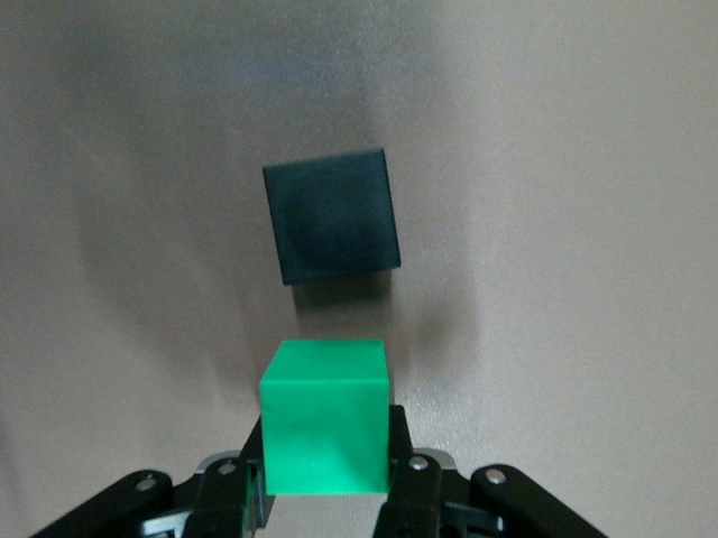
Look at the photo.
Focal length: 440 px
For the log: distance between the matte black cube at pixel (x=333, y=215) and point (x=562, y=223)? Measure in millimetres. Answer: About 88 millimeters.
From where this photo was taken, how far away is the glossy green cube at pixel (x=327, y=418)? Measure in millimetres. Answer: About 117 millimeters.
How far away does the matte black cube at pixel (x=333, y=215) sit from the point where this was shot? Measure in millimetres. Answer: About 129 millimeters.
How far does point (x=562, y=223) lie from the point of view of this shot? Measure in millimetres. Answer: About 159 millimeters.
